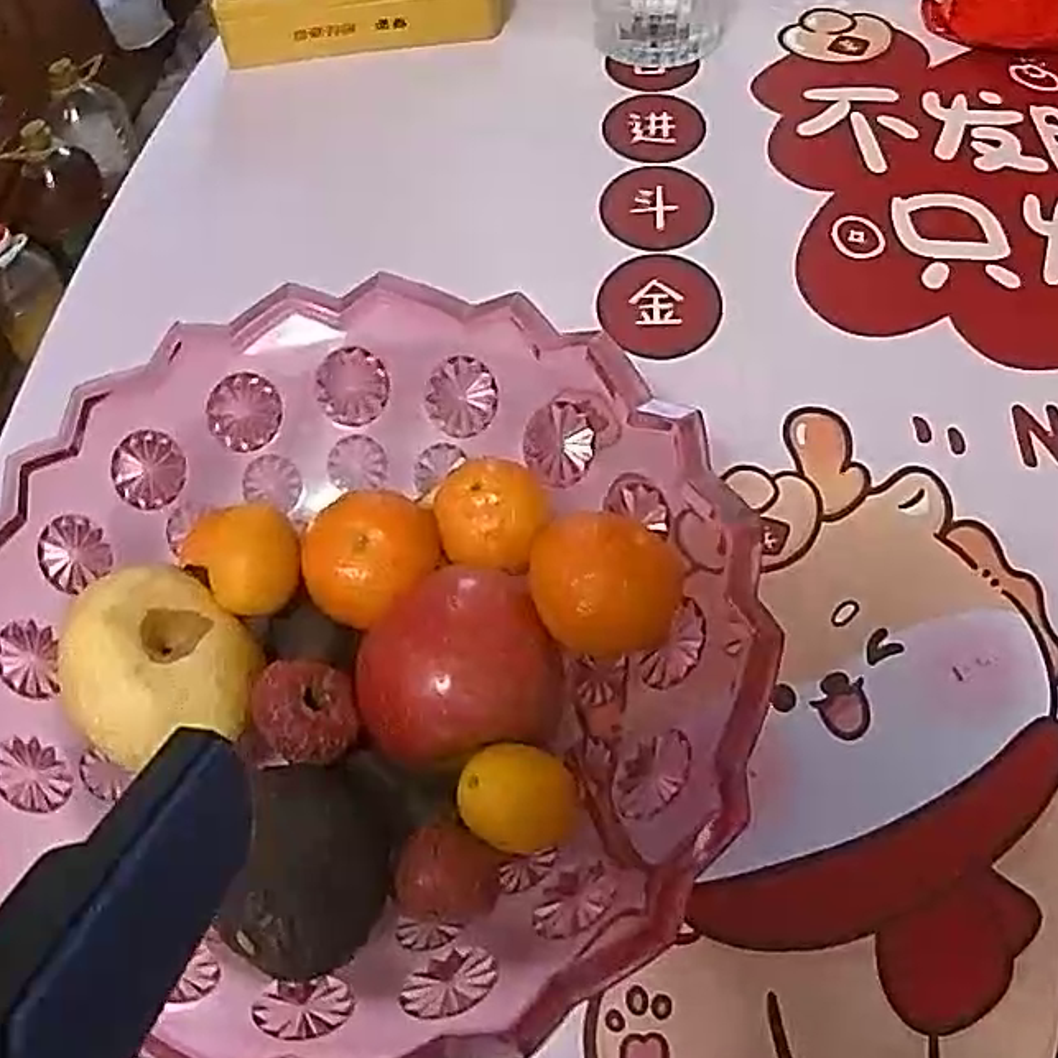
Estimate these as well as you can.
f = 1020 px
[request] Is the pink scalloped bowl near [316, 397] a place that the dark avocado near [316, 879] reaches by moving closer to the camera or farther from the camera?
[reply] farther
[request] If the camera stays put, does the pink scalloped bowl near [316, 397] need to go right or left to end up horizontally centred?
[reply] right
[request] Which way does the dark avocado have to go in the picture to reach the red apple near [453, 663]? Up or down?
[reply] up
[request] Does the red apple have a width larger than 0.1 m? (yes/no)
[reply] no
